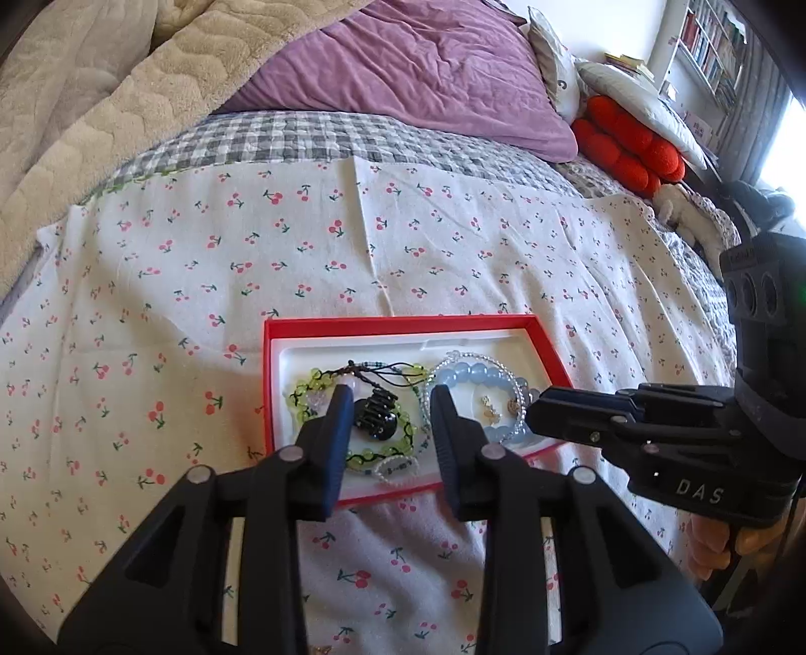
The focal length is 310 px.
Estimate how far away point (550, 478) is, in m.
0.067
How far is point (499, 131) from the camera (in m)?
0.503
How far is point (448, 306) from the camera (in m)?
0.246
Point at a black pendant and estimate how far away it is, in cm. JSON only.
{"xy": [376, 417], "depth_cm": 13.8}
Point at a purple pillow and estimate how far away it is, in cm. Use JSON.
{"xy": [434, 64], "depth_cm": 43.3}
